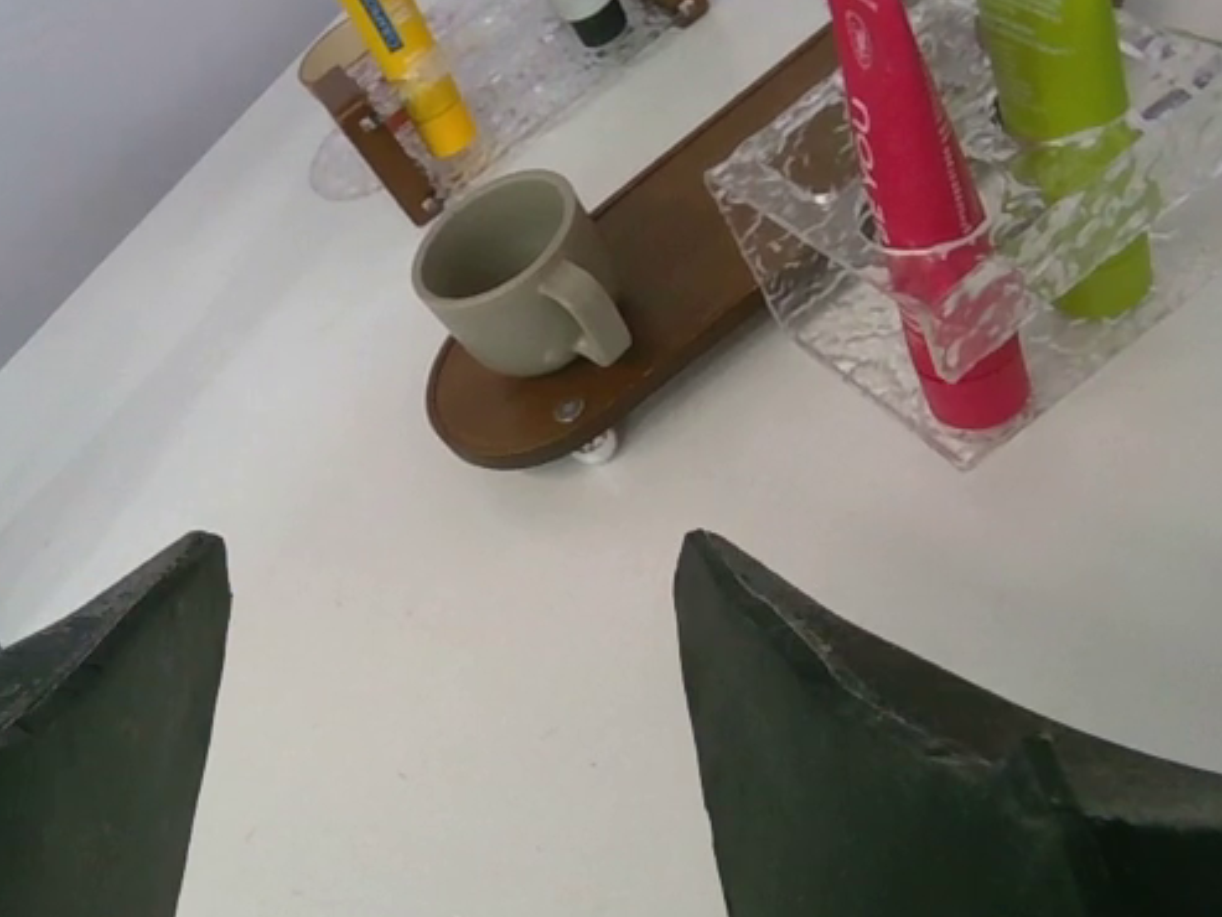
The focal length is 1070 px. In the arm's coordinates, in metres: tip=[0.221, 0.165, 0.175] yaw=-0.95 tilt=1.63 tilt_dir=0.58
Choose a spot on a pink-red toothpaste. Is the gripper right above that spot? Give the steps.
Pink-red toothpaste: at (918, 182)
Spot straight below the gripper: (846, 914)
Offset right in the picture ~ 0.079 m
Offset up in the picture ~ 0.130 m
Picture right, in the arm's axes = (cos(yaw), sin(yaw)) = (cos(-0.95), sin(-0.95)) = (0.582, -0.813)
Picture up, in the arm's axes = (-sin(yaw), cos(yaw)) = (0.813, 0.582)
Move = offset right * picture right + offset up * picture up = 0.079 * (0.582, -0.813) + 0.130 * (0.813, 0.582) = (0.152, 0.011) m
Goal = tip + move = (0.221, 0.165) + (0.152, 0.011) = (0.373, 0.176) m
Length of the move = sqrt(0.152**2 + 0.011**2) = 0.152 m
Lined up (within 0.02 m)? 0.152 >= 0.02, so no
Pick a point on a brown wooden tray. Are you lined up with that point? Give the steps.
Brown wooden tray: at (511, 422)
Spot straight below the gripper: (846, 914)
Offset right in the picture ~ -0.074 m
Offset up in the picture ~ 0.181 m
Picture right, in the arm's axes = (cos(yaw), sin(yaw)) = (cos(-0.95), sin(-0.95)) = (0.582, -0.813)
Picture up, in the arm's axes = (-sin(yaw), cos(yaw)) = (0.813, 0.582)
Move = offset right * picture right + offset up * picture up = -0.074 * (0.582, -0.813) + 0.181 * (0.813, 0.582) = (0.104, 0.166) m
Goal = tip + move = (0.221, 0.165) + (0.104, 0.166) = (0.325, 0.331) m
Length of the move = sqrt(0.104**2 + 0.166**2) = 0.196 m
Lined up (within 0.02 m)? 0.196 >= 0.02, so no
